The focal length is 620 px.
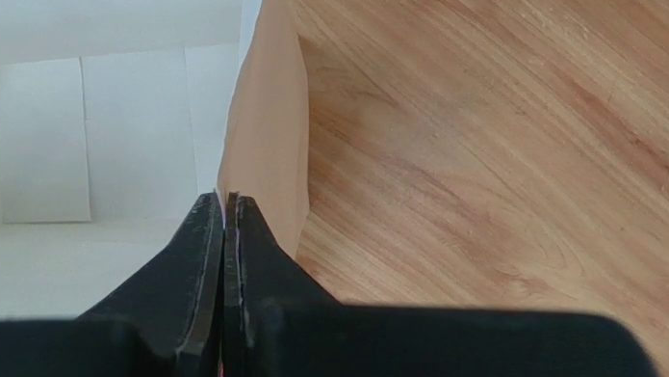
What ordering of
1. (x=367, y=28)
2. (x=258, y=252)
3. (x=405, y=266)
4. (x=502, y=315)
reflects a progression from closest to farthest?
1. (x=502, y=315)
2. (x=258, y=252)
3. (x=367, y=28)
4. (x=405, y=266)

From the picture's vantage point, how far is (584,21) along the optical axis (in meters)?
0.37

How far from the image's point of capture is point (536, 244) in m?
0.40

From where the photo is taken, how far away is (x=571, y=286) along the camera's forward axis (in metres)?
0.40

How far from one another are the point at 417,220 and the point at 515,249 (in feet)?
0.20

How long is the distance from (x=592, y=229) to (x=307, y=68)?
0.19 metres

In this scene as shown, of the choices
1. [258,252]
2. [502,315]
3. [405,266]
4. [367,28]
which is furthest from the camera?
[405,266]

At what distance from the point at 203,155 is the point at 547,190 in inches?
8.13

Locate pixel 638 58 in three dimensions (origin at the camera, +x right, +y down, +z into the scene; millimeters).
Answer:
(168, -75, 378)

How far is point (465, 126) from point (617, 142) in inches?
3.32

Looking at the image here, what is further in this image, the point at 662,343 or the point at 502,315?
the point at 662,343

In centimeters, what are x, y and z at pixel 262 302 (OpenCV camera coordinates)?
(-1.0, 1.5, 8.3)

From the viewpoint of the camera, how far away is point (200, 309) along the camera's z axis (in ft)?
0.26

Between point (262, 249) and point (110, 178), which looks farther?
point (110, 178)

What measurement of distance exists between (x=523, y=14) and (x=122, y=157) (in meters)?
0.26

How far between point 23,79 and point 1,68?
0.055 ft

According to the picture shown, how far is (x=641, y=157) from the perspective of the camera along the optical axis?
38.9 cm

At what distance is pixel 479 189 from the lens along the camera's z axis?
392 mm

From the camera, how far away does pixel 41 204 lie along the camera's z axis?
39.2 centimetres

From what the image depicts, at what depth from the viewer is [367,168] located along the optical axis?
0.39 meters

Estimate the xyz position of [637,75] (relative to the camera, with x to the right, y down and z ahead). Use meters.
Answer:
(0.168, -0.065, 0.380)

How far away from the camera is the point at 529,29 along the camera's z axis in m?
0.38

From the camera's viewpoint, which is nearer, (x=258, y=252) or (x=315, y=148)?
(x=258, y=252)
